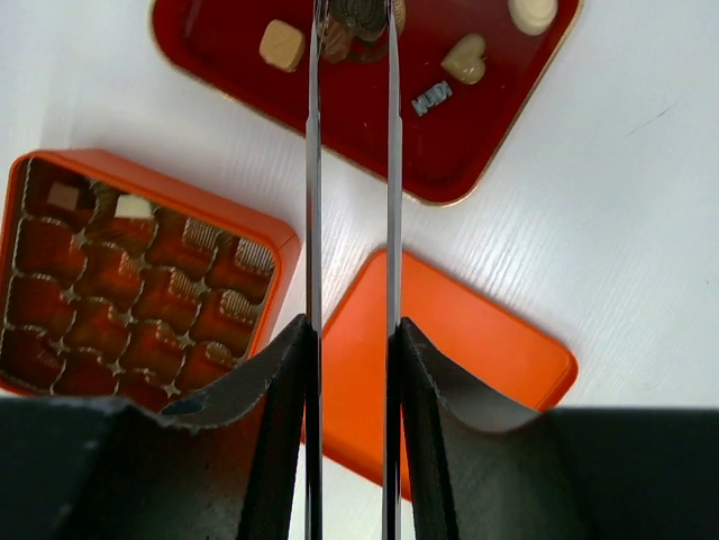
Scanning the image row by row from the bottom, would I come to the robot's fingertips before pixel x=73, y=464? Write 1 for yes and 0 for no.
0

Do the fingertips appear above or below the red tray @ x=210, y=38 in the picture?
below

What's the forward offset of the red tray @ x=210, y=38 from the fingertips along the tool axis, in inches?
8.9 inches

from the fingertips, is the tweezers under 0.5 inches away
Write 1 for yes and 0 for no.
0

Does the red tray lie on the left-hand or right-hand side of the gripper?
left

